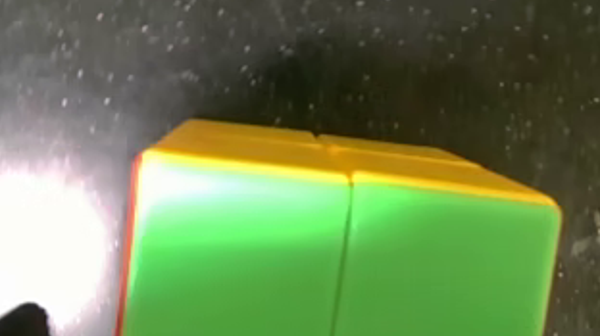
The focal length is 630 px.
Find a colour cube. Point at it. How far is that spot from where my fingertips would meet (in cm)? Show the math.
Where the fingertips would meet: at (264, 320), depth ≈ 9.9 cm
Colour cube: at (339, 258), depth ≈ 7.3 cm
Ahead = object depth - fingertip depth = 7.3 - 9.9 = -2.6 cm
Right of the fingertips ≈ 0.9 cm
Down from the fingertips ≈ -1.5 cm
Straight-line distance = √(ahead² + right² + down²) = √((-2.6)² + 0.9² + (-1.5)²) = 3.1 cm
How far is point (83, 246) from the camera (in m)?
0.12
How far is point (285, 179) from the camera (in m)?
0.07
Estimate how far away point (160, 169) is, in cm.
7.3
